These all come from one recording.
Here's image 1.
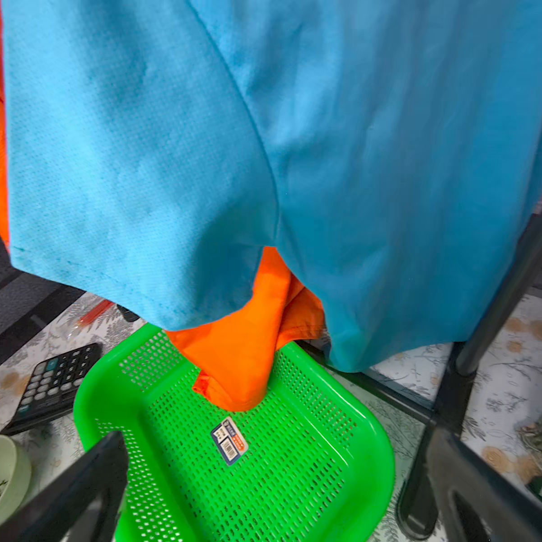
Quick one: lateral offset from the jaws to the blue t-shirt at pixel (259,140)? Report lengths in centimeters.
0.8 left
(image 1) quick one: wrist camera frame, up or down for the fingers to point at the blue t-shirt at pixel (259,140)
up
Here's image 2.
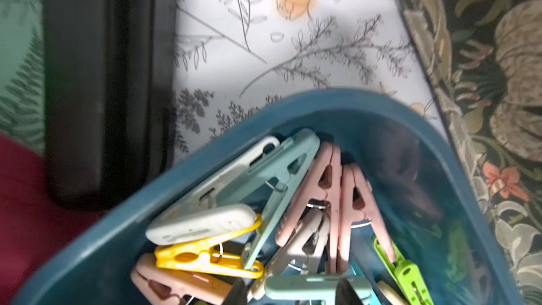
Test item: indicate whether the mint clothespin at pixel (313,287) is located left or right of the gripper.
right
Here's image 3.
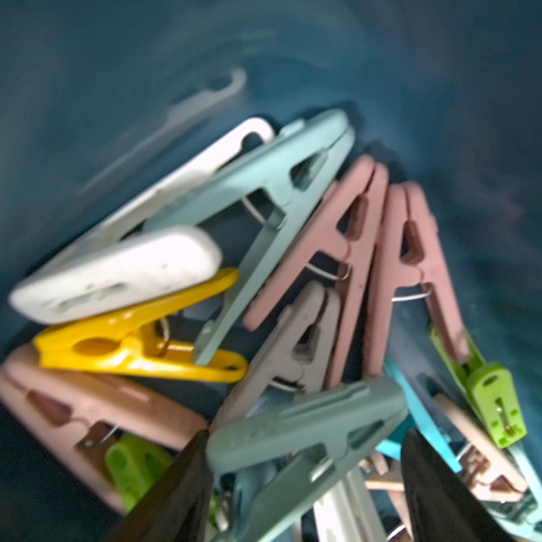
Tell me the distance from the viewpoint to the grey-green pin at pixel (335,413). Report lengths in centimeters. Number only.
8.5
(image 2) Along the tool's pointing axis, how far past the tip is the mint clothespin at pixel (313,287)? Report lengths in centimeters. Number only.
1.7
